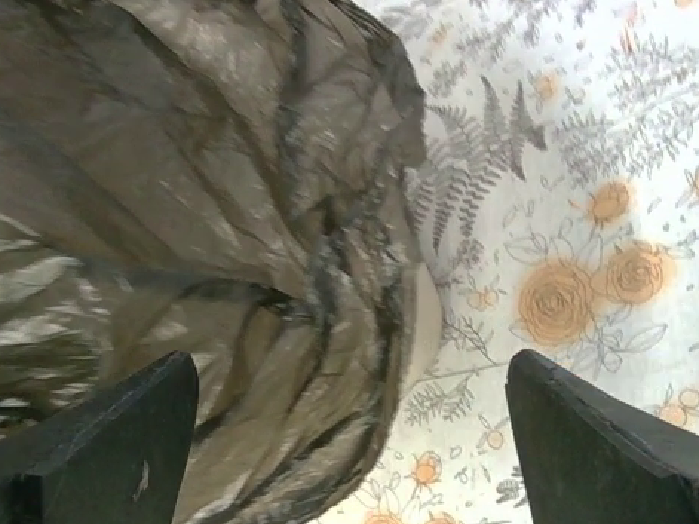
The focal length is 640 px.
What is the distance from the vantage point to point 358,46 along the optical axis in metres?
0.24

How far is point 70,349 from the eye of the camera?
15.5 centimetres

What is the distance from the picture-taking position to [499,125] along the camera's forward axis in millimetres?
374

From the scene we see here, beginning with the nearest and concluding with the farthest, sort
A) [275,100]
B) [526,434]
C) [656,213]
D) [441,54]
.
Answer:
1. [526,434]
2. [275,100]
3. [656,213]
4. [441,54]

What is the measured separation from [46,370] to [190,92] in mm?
125

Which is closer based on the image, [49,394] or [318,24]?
[49,394]

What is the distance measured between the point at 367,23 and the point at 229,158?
7.5 cm

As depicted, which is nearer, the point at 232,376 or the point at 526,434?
the point at 526,434

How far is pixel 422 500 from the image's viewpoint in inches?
13.90

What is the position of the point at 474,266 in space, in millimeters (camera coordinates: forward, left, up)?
(365, -71, -3)

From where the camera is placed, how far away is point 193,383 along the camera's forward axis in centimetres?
14.5

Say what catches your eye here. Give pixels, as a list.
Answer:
- bin (429, 327)

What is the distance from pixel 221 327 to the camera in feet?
0.54

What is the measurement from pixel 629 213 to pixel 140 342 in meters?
0.24

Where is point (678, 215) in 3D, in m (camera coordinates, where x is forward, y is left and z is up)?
(0.293, -0.151, 0.021)

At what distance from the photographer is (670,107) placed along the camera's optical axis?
1.009 feet

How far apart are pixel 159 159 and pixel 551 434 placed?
0.494 ft

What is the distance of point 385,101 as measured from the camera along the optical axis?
0.21 metres
